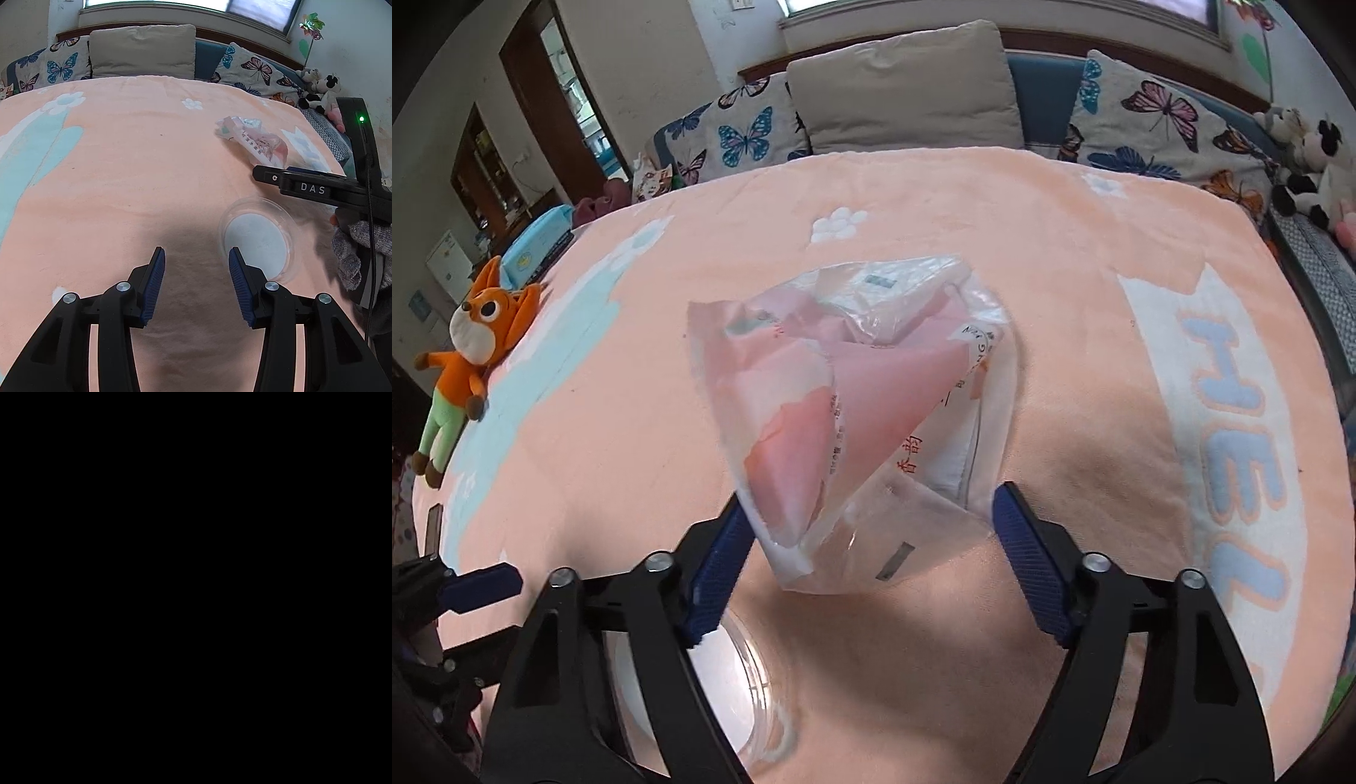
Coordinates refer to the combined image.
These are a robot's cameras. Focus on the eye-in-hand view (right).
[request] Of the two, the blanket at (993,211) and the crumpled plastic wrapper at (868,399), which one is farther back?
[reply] the blanket
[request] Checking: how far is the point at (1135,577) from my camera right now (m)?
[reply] 0.063 meters
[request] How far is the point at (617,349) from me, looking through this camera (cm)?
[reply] 21.7 centimeters
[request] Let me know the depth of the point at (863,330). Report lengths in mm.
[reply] 132 millimeters
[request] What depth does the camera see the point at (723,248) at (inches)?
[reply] 10.1 inches
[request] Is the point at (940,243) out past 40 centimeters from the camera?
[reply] no
